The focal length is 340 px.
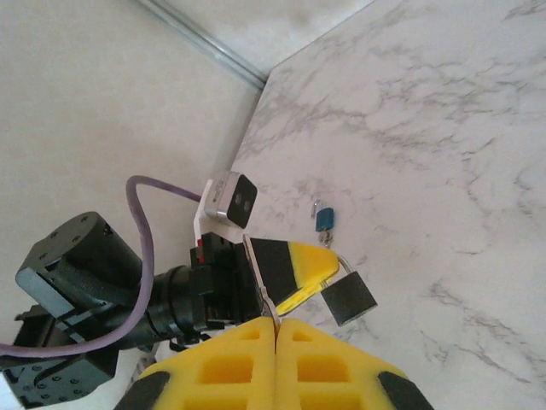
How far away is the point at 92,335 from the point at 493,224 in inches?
12.76

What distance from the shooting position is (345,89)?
1.667 feet

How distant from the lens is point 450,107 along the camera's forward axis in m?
0.332

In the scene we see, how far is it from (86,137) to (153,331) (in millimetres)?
561

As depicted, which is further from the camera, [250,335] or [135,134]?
[135,134]

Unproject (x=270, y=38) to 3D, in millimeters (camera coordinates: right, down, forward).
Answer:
(-4, -367, 723)

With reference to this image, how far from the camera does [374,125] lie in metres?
0.416

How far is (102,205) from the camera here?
27.57 inches

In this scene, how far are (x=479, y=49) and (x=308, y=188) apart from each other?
25.0 centimetres

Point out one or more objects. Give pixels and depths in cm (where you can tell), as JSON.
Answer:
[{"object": "black padlock", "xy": [348, 297], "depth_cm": 23.9}, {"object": "key", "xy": [258, 278]}, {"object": "blue padlock", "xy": [325, 220], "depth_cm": 40.1}]

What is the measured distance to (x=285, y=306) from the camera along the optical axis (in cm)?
24.6

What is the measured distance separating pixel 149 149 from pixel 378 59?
51.2 centimetres

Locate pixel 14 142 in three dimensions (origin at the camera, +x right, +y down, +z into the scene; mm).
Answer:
(-478, -122, 617)

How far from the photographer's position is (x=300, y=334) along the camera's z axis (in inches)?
3.22

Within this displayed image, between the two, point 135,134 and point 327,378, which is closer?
point 327,378

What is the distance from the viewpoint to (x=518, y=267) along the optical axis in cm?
22.7

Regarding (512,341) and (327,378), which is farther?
(512,341)

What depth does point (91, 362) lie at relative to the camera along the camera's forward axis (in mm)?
255
